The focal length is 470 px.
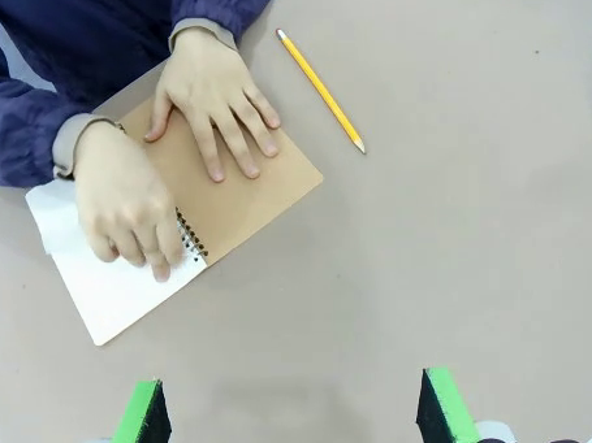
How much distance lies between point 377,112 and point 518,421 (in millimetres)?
326

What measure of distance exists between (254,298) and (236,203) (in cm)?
9.5

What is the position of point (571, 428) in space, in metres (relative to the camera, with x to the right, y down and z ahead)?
(0.260, 0.186, 0.355)

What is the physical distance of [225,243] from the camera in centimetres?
44.5

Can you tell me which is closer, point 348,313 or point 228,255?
point 348,313

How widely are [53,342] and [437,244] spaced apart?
1.307 feet

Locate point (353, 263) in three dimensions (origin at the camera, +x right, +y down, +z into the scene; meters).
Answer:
(0.052, 0.038, 0.426)

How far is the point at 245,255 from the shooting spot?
44.0cm

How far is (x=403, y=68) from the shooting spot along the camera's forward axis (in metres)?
0.476

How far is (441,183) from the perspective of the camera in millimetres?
436

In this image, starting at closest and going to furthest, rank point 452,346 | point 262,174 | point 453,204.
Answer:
point 452,346, point 453,204, point 262,174

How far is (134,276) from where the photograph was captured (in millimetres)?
445

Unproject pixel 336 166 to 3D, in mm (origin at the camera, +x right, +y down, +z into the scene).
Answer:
(39, -53, 453)

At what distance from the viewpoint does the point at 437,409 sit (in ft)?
0.373

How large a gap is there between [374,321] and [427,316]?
0.048m

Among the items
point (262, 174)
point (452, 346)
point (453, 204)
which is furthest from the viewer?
point (262, 174)

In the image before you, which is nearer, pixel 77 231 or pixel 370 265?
pixel 370 265

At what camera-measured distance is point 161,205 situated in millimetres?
388

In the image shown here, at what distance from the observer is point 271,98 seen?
48.4 centimetres

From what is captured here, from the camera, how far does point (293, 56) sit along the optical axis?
1.606ft

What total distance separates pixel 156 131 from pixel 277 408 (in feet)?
1.002

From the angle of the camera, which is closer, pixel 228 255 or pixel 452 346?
pixel 452 346

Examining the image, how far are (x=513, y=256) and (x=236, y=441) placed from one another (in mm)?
305
